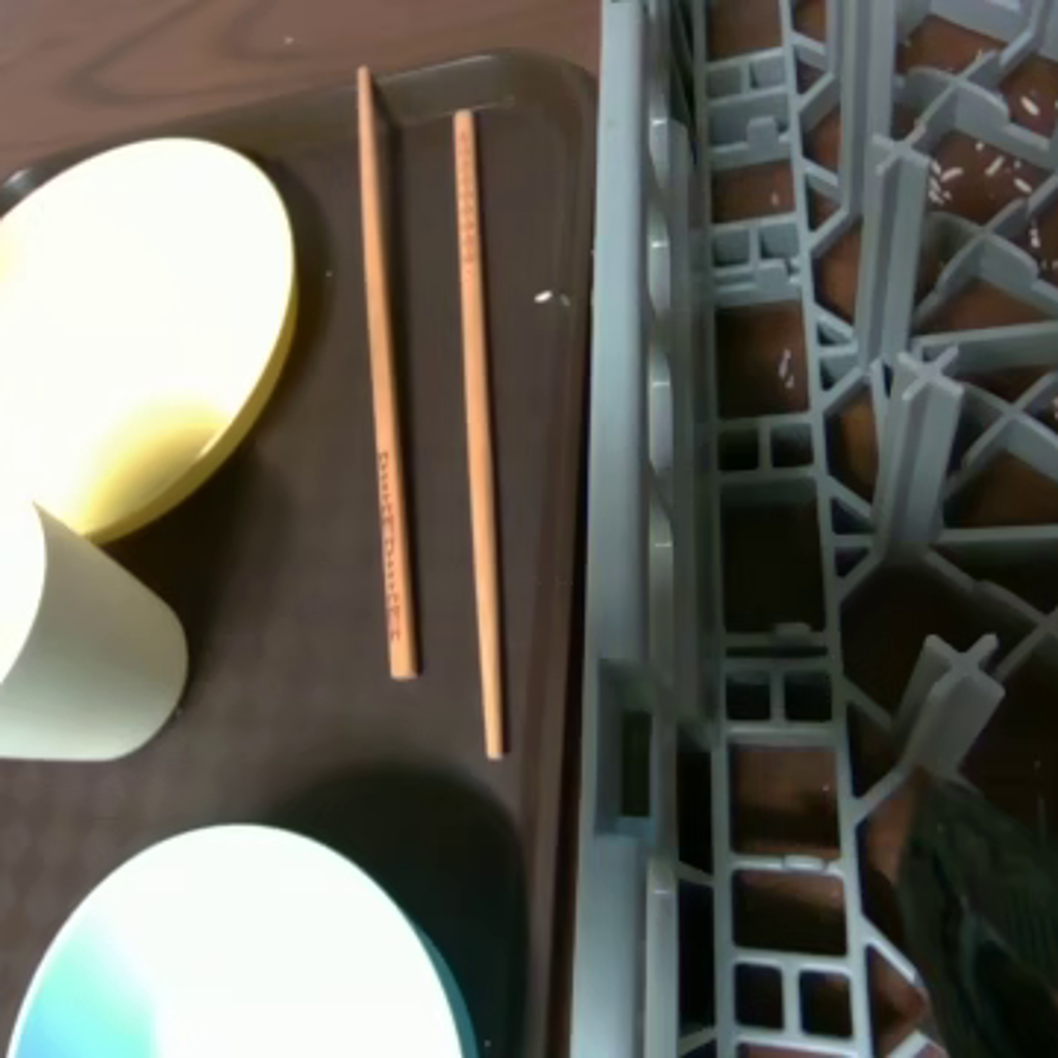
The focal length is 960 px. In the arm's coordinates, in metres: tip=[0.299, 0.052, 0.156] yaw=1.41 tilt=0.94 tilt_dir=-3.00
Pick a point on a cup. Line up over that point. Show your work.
Cup: at (19, 689)
Going straight down, the gripper lands at: (572, 914)
Error right in the picture: about -0.141 m
Error up in the picture: about 0.056 m
Picture right, in the arm's axes = (cos(yaw), sin(yaw)) = (cos(1.41), sin(1.41)) = (0.160, 0.987)
Picture up, in the arm's axes = (-sin(yaw), cos(yaw)) = (-0.987, 0.160)
Move = error right * picture right + error up * picture up = -0.141 * (0.160, 0.987) + 0.056 * (-0.987, 0.160) = (-0.078, -0.130) m
Target = tip + move = (0.299, 0.052) + (-0.078, -0.130) = (0.221, -0.078) m
Length of the move = sqrt((-0.078)^2 + (-0.130)^2) = 0.152 m
Lined up to begin with (within 0.02 m)? 0.152 >= 0.02, so no
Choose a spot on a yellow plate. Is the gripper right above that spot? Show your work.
Yellow plate: at (104, 339)
Going straight down, the gripper lands at: (572, 914)
Error right in the picture: about -0.200 m
Error up in the picture: about 0.227 m
Picture right, in the arm's axes = (cos(yaw), sin(yaw)) = (cos(1.41), sin(1.41)) = (0.160, 0.987)
Picture up, in the arm's axes = (-sin(yaw), cos(yaw)) = (-0.987, 0.160)
Move = error right * picture right + error up * picture up = -0.200 * (0.160, 0.987) + 0.227 * (-0.987, 0.160) = (-0.256, -0.161) m
Target = tip + move = (0.299, 0.052) + (-0.256, -0.161) = (0.043, -0.109) m
Length of the move = sqrt((-0.256)^2 + (-0.161)^2) = 0.302 m
Lined up (within 0.02 m)? 0.302 >= 0.02, so no
